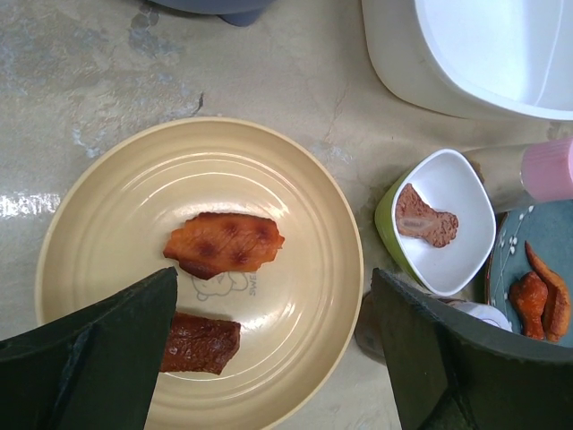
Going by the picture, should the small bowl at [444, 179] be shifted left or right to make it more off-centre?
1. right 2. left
1.

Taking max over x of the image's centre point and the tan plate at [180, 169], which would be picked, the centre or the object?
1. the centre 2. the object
1.

